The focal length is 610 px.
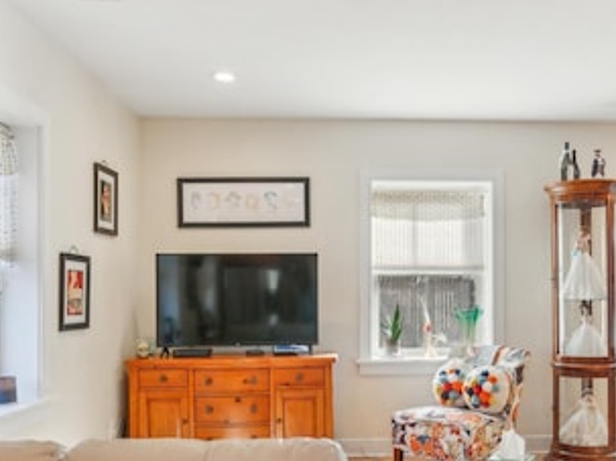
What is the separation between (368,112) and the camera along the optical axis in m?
4.41

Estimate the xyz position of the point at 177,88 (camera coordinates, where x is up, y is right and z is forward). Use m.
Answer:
(0.86, -0.78, 4.00)

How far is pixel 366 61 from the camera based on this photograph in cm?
345

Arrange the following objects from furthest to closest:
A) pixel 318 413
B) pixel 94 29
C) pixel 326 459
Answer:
pixel 318 413, pixel 94 29, pixel 326 459

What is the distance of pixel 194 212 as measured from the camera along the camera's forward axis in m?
4.59

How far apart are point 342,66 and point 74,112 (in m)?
1.49

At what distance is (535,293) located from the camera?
4393mm

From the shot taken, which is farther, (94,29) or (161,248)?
(161,248)

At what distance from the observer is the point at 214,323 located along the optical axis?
427 cm

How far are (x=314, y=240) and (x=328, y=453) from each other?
3.39m

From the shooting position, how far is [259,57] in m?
3.46

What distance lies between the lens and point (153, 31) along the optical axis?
3173mm

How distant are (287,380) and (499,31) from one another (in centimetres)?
242

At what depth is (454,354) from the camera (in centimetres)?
409

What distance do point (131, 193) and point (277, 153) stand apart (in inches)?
41.7

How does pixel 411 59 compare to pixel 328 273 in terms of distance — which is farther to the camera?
pixel 328 273

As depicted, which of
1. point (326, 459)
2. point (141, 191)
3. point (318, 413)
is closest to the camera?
point (326, 459)

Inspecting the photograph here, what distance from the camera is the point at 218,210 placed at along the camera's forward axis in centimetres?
458

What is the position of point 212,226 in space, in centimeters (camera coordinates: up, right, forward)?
(1, -67, 458)

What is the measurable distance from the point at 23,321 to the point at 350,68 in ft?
7.07

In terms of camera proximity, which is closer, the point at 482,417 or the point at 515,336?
the point at 482,417

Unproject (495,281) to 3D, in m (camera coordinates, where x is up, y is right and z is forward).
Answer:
(-0.38, 1.40, 4.42)

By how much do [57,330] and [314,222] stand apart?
1904mm
